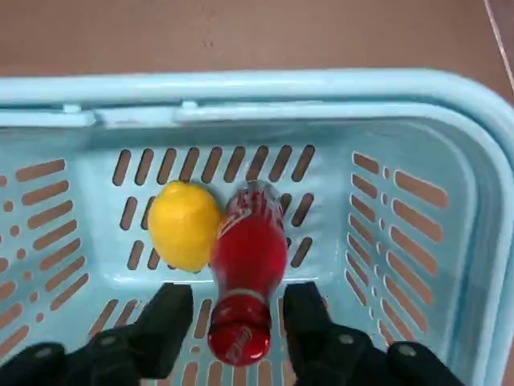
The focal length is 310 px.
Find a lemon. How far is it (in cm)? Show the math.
Position in the image: (183, 226)
Edges: (171, 266), (194, 185)
Span in pixels = √((194 − 171)² + (266 − 185)²) = 84 px
Physical span ≈ 7.6 cm
Distance = focal length × physical span / span in pixels = 310 × 7.6 / 84 = 28.0 cm
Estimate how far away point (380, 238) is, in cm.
23.1
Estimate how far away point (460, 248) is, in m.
0.146
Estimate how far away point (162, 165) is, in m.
0.300
